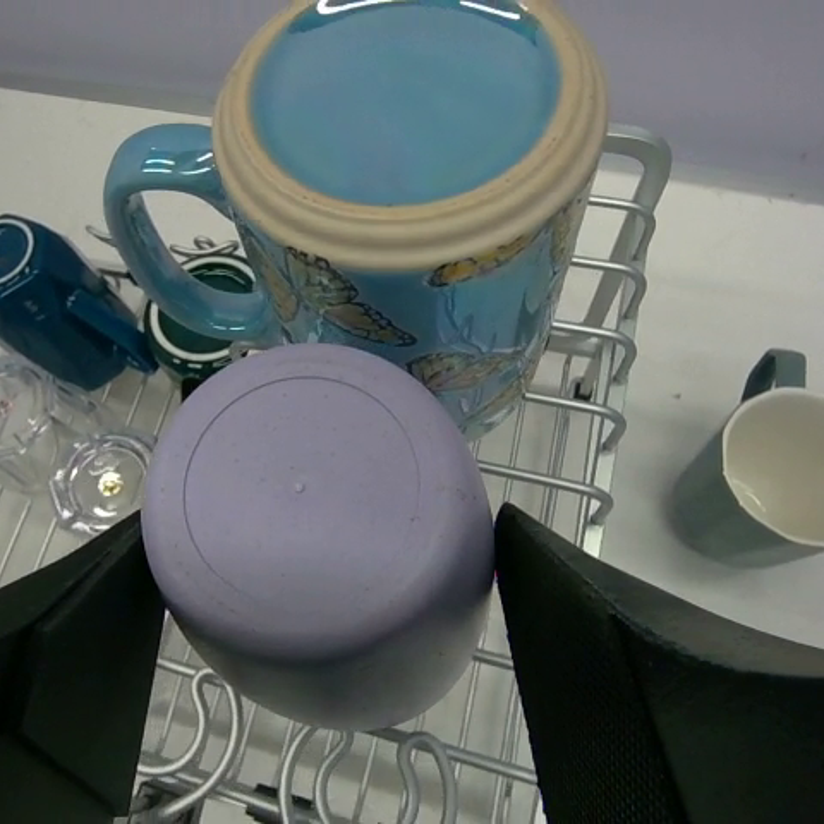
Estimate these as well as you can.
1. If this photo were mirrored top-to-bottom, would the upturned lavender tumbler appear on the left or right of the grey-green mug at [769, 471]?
left
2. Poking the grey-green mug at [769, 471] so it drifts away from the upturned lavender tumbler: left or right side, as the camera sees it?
left
